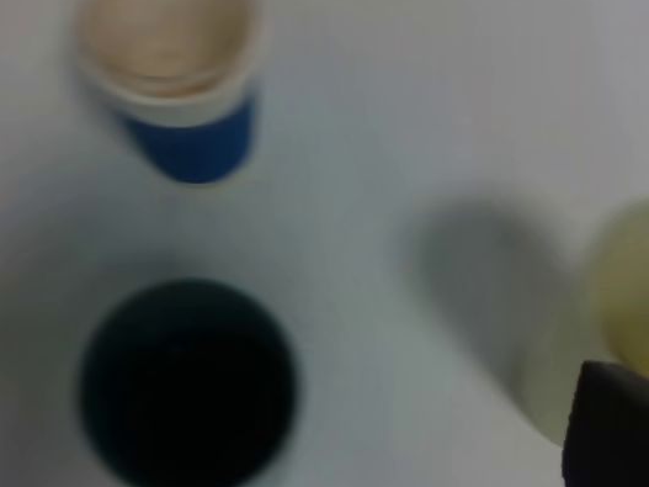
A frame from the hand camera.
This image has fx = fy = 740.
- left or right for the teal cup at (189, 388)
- Left.
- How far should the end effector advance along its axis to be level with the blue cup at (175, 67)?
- 8 inches.
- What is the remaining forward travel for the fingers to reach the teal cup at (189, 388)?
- 7 inches.
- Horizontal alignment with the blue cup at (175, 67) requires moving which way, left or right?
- Left.
